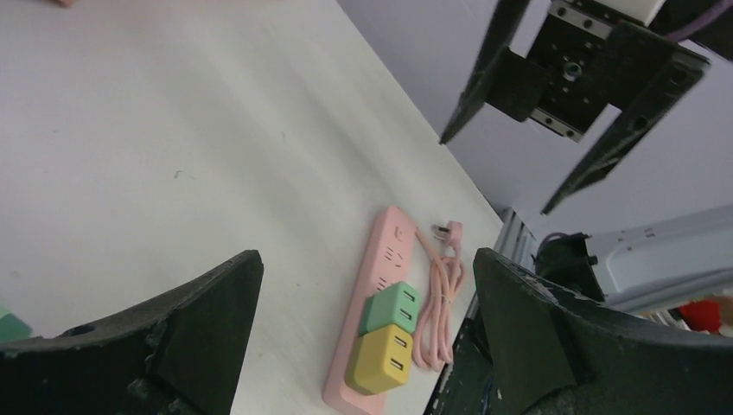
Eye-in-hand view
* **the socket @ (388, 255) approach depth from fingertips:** 0.129 m
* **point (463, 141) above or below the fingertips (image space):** Above
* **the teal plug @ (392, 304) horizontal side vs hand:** Right
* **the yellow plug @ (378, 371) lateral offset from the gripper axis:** 0.006 m right
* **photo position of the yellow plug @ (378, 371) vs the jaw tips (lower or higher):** Lower
